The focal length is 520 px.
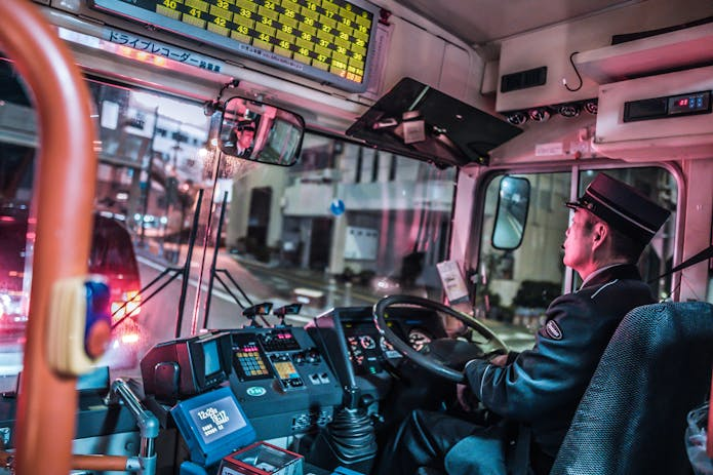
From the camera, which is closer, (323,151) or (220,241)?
(220,241)

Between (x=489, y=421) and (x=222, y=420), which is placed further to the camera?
(x=489, y=421)

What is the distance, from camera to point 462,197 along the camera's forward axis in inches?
155

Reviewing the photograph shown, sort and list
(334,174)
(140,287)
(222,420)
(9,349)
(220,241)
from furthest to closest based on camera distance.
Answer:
(334,174), (140,287), (220,241), (9,349), (222,420)

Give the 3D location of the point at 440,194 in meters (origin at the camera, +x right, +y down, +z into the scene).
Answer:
(0.67, -0.35, 4.16)

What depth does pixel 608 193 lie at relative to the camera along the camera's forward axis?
2320mm

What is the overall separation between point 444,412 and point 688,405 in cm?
129

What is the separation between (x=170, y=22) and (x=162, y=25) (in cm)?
4

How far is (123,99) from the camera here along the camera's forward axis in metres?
2.62

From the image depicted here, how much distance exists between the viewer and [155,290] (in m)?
2.96

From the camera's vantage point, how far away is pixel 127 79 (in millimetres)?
2520

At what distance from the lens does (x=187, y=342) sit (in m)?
2.21

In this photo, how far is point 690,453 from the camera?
1.07 meters

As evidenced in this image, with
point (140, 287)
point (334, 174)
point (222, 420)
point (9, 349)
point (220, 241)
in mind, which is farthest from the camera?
point (334, 174)

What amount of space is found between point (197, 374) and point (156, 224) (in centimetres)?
1456

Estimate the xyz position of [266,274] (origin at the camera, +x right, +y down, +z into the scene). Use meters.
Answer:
(-2.84, 1.16, 16.30)

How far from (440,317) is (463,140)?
1.18 metres

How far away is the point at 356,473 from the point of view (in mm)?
2027

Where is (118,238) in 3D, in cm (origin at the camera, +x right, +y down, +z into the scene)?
(-227, 1, 494)

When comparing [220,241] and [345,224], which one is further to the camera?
[345,224]

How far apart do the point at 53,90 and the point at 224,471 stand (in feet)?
4.97

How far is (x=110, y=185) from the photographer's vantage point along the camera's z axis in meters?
16.6

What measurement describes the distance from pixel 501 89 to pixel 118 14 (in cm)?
228
